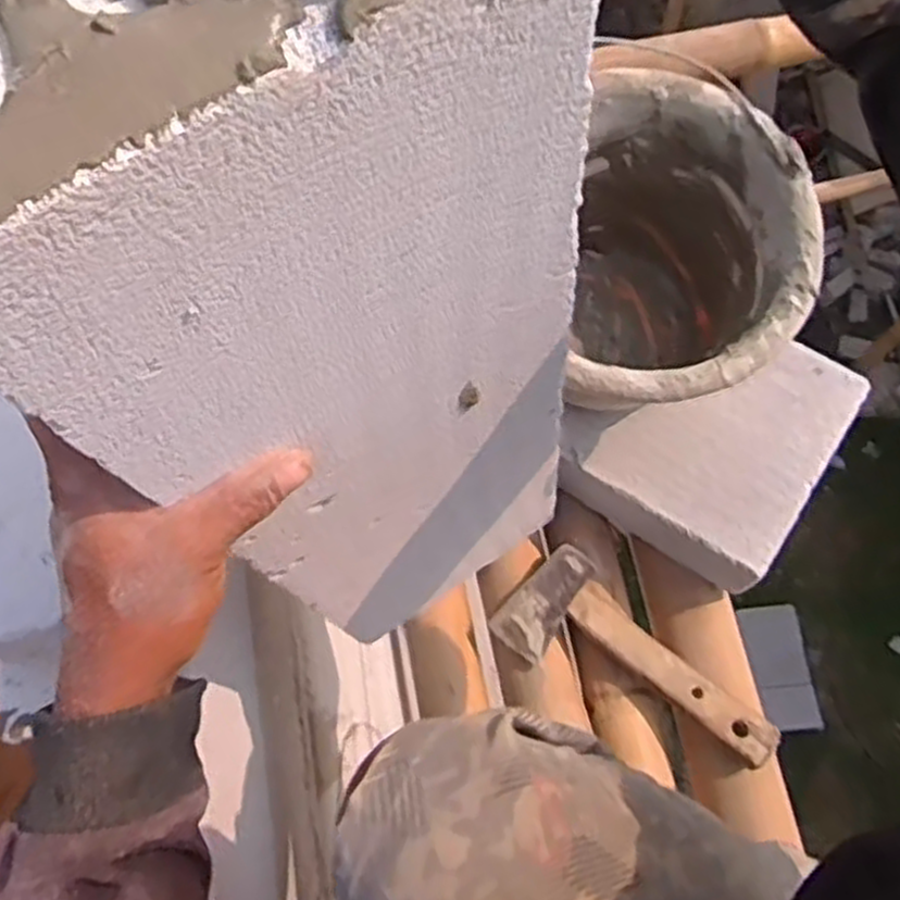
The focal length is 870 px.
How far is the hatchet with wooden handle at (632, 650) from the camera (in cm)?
71.9
